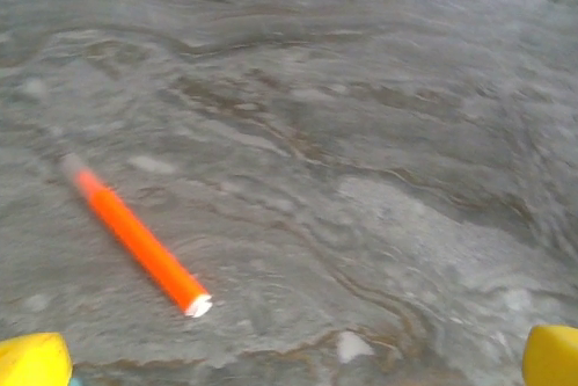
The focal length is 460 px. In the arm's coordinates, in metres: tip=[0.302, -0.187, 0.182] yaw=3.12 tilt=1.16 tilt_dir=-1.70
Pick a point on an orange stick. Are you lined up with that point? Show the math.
Orange stick: at (137, 241)
Going straight down, the gripper lands: below the picture
Offset right in the picture: about -0.058 m
Offset up in the picture: about 0.113 m
Picture right, in the arm's axes = (cos(yaw), sin(yaw)) = (cos(3.12), sin(3.12)) = (-1.000, 0.022)
Picture up, in the arm's axes = (-sin(yaw), cos(yaw)) = (-0.022, -1.000)
Move = offset right * picture right + offset up * picture up = -0.058 * (-1.000, 0.022) + 0.113 * (-0.022, -1.000) = (0.056, -0.114) m
New position = tip + move = (0.302, -0.187) + (0.056, -0.114) = (0.358, -0.301) m
Length of the move = sqrt(0.056^2 + (-0.114)^2) = 0.127 m
Lined up (within 0.02 m)? 0.127 >= 0.02, so no
